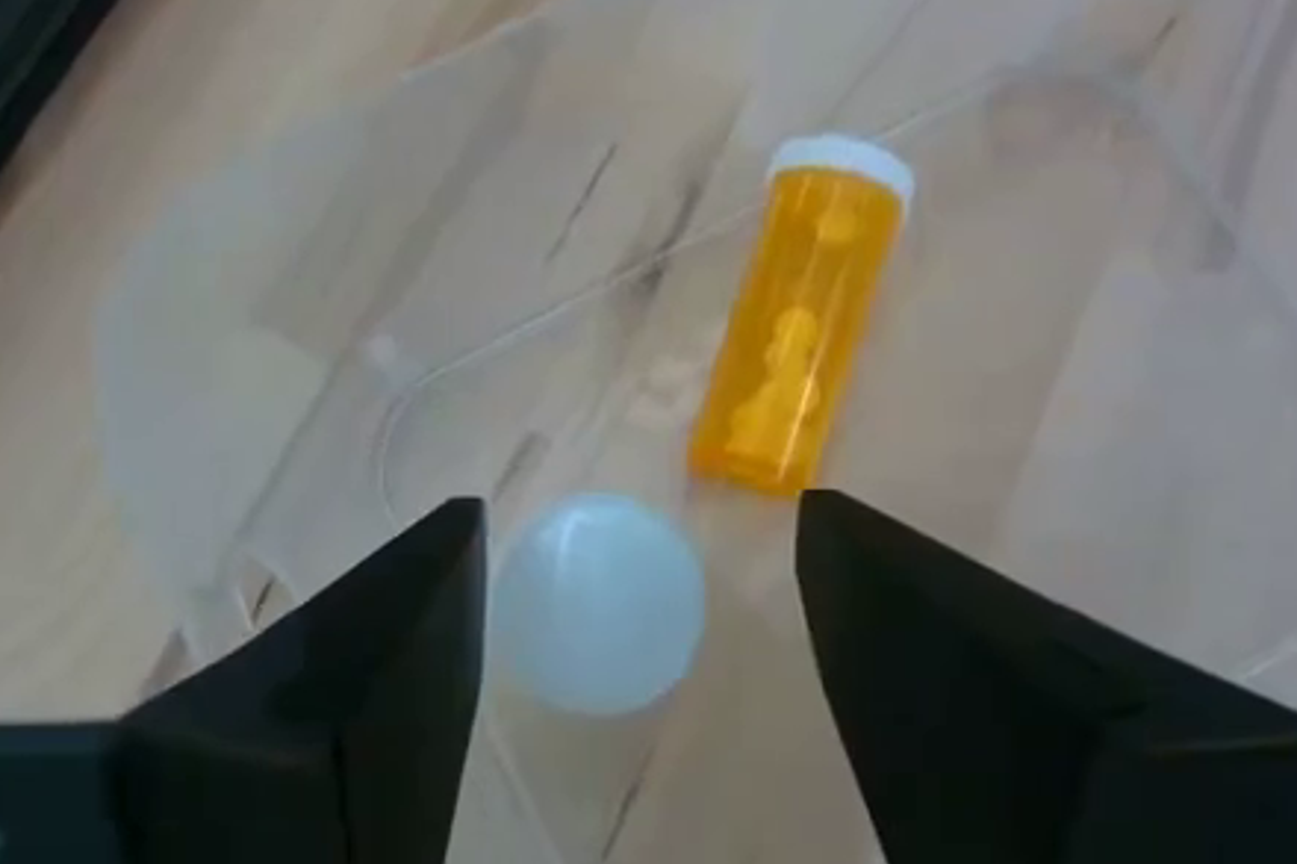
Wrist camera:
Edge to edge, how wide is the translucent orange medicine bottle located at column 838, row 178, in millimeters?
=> Around 22 millimeters across.
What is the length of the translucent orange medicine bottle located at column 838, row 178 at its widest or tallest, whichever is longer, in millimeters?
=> Around 63 millimeters long.
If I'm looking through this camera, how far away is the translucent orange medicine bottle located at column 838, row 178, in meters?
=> It's roughly 0.168 meters from the lens.
